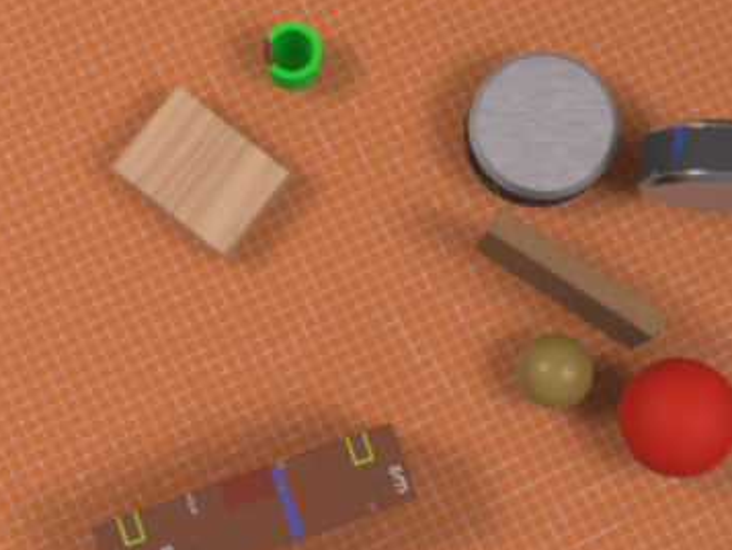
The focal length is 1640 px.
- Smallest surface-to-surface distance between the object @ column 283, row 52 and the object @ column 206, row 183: 4 centimeters
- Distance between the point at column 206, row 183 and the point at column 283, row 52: 10 centimeters
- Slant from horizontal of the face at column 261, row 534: 0°
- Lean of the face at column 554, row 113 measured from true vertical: 90°
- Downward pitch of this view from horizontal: 81°
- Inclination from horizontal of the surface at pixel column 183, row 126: 0°
